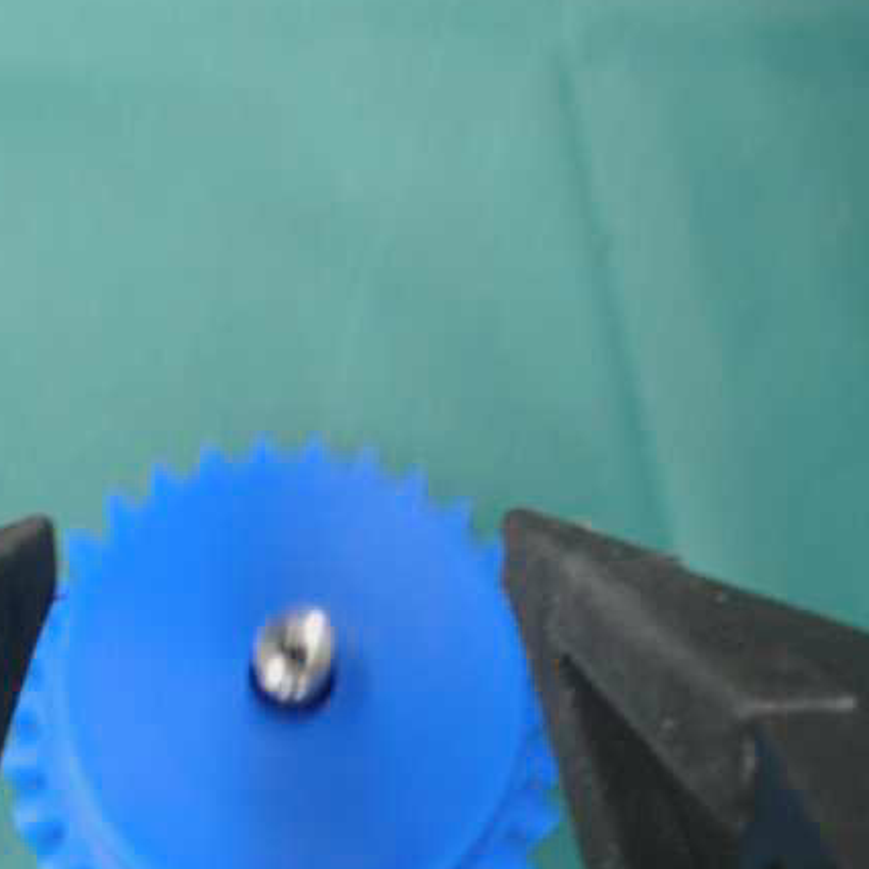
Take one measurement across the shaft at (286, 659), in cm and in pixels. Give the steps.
True span ≈ 1.1 cm
Endpoints: (251, 659), (331, 659)
Span in pixels = 331 - 251 = 80 px
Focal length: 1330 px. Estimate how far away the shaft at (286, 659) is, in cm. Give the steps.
Depth = focal length * true span / span in pixels = 1330 * 1.1 / 80 = 18.3 cm
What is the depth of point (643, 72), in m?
0.270
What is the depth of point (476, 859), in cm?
17.6
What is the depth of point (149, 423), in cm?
23.7
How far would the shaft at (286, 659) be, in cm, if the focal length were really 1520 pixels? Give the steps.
Depth = focal length * true span / span in pixels = 1520 * 1.1 / 80 = 20.9 cm
